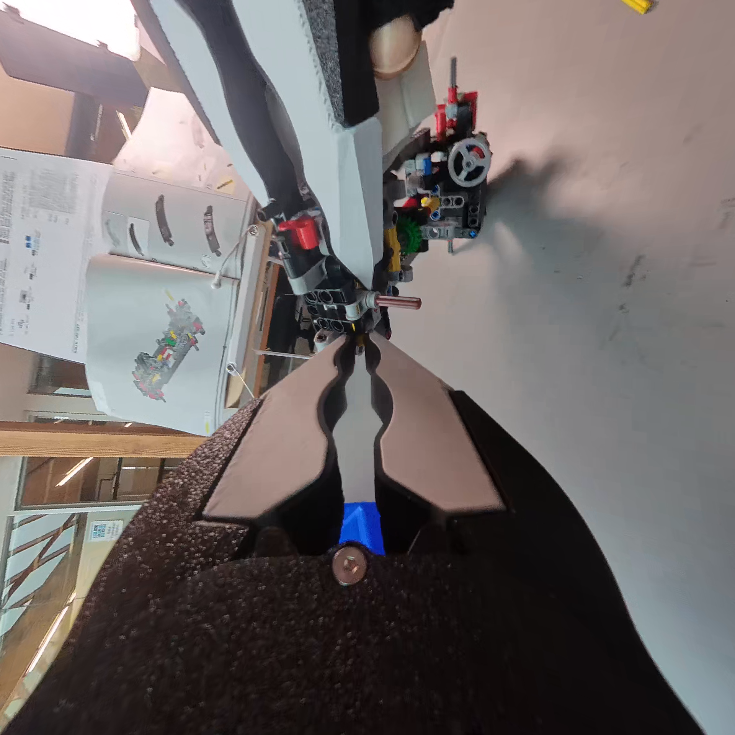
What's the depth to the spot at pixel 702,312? 13.4 cm
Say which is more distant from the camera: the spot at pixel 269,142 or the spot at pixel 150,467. The spot at pixel 150,467
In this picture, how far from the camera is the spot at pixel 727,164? 13.3 cm
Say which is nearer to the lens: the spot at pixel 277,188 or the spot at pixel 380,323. The spot at pixel 277,188
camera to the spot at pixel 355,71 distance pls 7.5 cm
